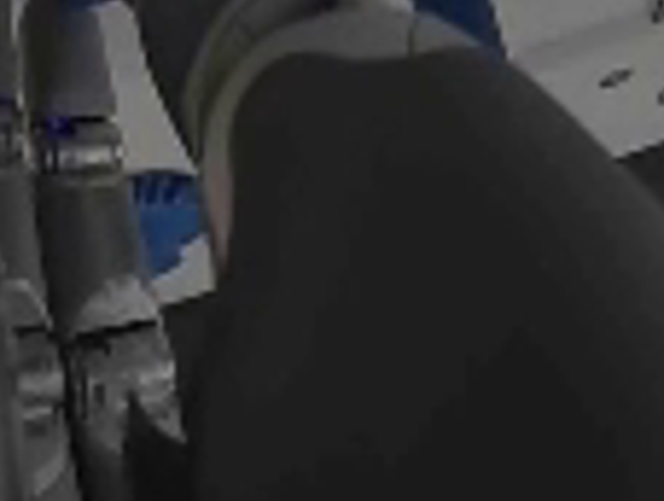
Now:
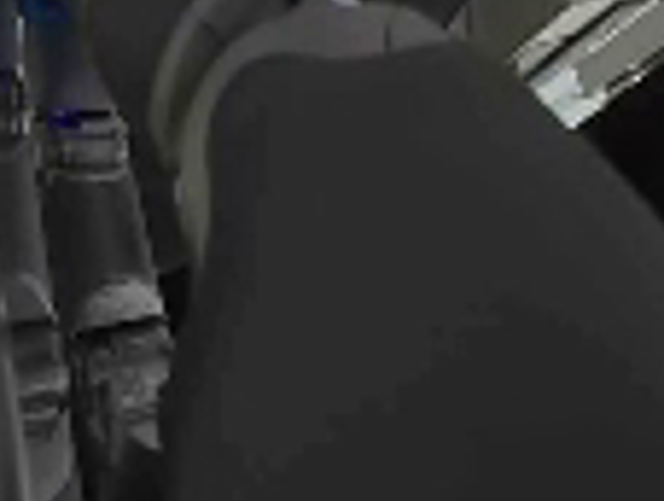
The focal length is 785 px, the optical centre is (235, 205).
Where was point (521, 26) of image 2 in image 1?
out of view
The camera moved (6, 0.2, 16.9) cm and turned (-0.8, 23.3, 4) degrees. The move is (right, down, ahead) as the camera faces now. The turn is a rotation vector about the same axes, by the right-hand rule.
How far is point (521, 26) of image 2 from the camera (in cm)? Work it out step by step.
In image 1: out of view, so can't triangulate
Depth ≈ 145.8 cm
